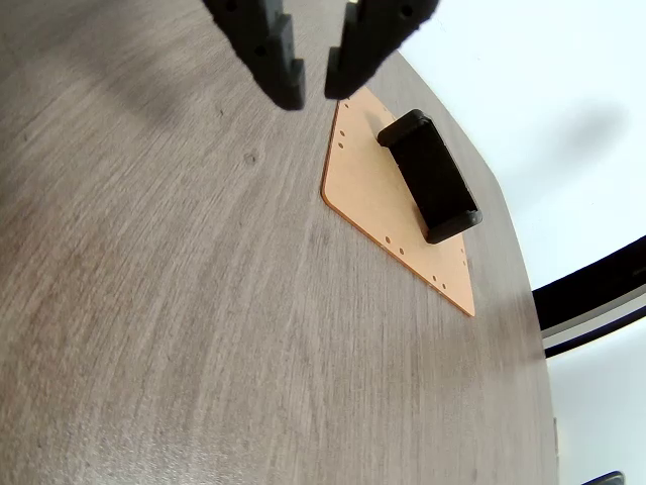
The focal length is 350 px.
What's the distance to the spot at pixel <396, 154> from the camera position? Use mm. 328mm.
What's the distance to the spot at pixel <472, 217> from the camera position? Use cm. 29.8cm.
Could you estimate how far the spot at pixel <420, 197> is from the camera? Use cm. 32.4cm.
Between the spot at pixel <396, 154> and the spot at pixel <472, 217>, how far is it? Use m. 0.090m.
